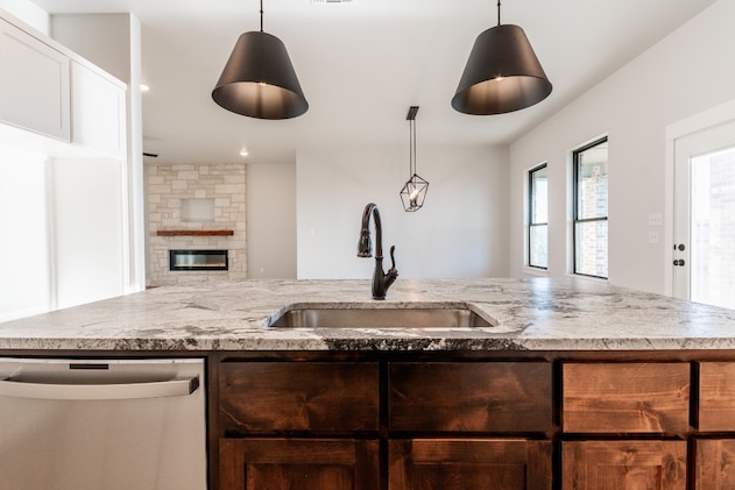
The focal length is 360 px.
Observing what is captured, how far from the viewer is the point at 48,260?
89.9 inches

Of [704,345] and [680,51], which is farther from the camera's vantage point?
[680,51]

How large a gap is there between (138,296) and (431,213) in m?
4.99

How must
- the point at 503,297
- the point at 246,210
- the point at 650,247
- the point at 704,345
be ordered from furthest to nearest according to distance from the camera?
the point at 246,210
the point at 650,247
the point at 503,297
the point at 704,345

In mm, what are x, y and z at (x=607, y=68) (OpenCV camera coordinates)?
(2108, -1556, 3162)

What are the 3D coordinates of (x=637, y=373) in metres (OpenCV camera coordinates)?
(0.64, 0.30, 0.85)

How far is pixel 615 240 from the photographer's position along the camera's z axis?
328 centimetres

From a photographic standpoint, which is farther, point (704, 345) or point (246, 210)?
point (246, 210)

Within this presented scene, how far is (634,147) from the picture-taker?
3.03 meters

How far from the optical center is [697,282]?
2.45 m

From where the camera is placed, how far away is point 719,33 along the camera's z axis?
227 centimetres

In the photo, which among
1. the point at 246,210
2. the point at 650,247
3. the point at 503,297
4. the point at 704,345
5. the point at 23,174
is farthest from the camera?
the point at 246,210

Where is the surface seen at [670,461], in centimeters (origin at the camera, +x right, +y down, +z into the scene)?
(72, 52, 85)

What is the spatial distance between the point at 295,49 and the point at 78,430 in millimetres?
2786

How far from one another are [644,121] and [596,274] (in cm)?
155

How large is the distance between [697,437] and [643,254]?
257 cm

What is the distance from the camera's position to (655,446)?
2.78 feet

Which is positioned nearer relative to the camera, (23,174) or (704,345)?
(704,345)

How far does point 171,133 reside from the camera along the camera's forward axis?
5101mm

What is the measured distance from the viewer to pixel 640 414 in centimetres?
85

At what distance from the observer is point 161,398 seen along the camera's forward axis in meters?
0.87

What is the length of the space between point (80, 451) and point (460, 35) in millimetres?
3053

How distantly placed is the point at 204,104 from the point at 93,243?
7.44ft
